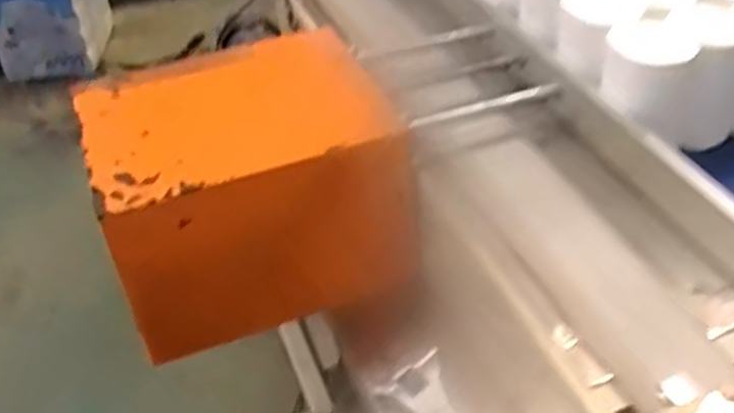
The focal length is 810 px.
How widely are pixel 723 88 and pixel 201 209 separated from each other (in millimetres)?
544

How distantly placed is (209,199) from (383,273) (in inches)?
9.04

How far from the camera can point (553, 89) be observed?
906mm

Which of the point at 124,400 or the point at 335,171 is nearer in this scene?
the point at 335,171

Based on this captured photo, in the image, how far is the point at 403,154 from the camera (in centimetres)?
85.0

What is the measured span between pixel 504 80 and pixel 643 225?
0.242m

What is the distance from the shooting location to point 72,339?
1935 mm

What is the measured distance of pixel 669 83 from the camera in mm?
801

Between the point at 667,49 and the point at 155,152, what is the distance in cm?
53.0

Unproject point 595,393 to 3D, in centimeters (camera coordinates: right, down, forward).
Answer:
(18.4, 15.0, 64.3)

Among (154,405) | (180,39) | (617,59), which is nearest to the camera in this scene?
(617,59)

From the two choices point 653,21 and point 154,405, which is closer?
point 653,21

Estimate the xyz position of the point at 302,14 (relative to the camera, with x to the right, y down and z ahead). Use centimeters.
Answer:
(-10.0, -29.6, 124.6)

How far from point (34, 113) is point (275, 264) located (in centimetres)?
182.7

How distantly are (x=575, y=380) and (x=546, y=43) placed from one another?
1.427 feet

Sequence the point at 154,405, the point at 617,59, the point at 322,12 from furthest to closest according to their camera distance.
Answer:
the point at 154,405 > the point at 322,12 > the point at 617,59

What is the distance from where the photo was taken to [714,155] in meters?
0.853

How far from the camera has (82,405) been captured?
1840mm

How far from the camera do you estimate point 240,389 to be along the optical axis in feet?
5.584

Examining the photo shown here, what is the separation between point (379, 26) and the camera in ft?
4.123

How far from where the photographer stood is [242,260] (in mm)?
847

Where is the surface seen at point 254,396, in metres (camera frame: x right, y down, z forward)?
(-0.231, 0.389, 1.672)

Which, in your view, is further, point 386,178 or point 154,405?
point 154,405
